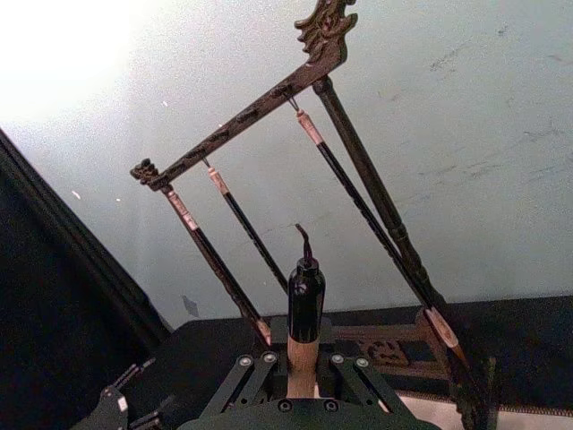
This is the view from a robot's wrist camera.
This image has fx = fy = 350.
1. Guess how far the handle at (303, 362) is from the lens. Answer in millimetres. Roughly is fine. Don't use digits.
one hundred thirty-nine millimetres
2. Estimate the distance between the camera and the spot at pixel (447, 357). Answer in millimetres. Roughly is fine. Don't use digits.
two hundred seventy-nine millimetres
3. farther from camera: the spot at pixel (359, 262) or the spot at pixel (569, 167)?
the spot at pixel (359, 262)
